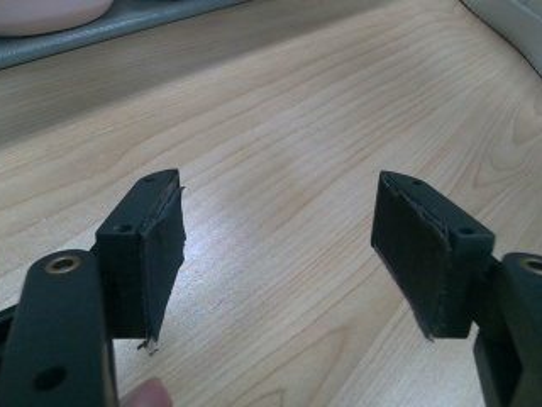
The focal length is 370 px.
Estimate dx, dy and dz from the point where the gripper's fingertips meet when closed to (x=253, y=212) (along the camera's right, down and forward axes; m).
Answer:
(-0.009, 0.009, 0.072)

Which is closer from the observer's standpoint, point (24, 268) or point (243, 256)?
point (24, 268)

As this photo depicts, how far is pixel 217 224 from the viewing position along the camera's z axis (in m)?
0.17

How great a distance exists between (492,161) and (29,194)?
277mm

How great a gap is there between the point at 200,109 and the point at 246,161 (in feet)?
0.13

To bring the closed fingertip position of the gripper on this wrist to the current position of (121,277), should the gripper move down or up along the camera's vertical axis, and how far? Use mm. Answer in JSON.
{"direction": "down", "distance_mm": 20}

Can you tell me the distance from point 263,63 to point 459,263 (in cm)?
19.4

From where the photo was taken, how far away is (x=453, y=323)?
3.22 inches

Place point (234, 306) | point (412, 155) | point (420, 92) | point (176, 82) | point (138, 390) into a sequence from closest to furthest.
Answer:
point (138, 390)
point (234, 306)
point (176, 82)
point (412, 155)
point (420, 92)

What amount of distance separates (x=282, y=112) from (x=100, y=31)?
11.1 centimetres

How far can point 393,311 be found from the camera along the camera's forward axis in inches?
6.94

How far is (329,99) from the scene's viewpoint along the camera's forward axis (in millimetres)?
239

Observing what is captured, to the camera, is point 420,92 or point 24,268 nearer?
point 24,268

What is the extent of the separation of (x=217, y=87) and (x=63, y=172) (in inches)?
3.86

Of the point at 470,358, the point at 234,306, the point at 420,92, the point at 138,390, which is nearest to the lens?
the point at 138,390

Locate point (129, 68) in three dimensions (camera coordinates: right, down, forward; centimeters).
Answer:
(-7.9, -7.5, 20.0)

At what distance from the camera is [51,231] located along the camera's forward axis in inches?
5.73

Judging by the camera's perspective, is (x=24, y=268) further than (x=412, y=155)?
No

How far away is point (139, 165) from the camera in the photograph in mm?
173

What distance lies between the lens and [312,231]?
18.5cm

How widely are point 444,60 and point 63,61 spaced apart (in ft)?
0.93

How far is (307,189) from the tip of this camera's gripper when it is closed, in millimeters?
91

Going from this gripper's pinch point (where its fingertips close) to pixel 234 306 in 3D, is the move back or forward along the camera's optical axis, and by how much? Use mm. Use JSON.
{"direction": "forward", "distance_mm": 46}

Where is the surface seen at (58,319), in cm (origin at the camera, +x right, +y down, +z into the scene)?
(-3.5, 1.9, 5.9)

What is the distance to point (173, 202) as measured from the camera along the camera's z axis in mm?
97

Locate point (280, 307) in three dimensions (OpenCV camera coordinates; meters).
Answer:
(0.004, 0.045, 0.160)

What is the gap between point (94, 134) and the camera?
0.17 meters
